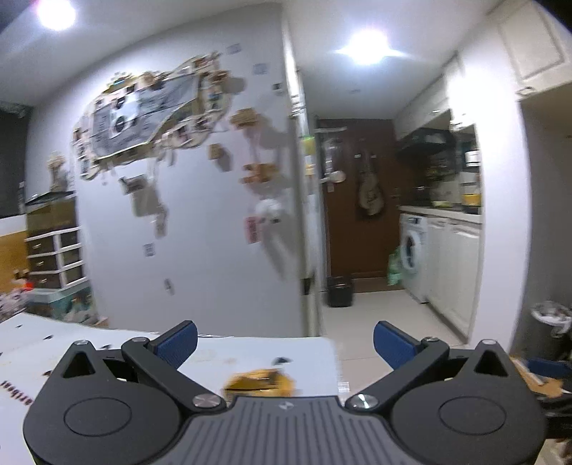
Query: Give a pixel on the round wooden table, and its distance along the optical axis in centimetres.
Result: No round wooden table in this image.
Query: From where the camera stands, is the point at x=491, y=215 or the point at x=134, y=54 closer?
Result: point at x=134, y=54
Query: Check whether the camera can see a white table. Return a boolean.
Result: True
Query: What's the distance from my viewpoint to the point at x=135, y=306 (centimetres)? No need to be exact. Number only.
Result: 117
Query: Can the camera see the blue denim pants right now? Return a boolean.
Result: False
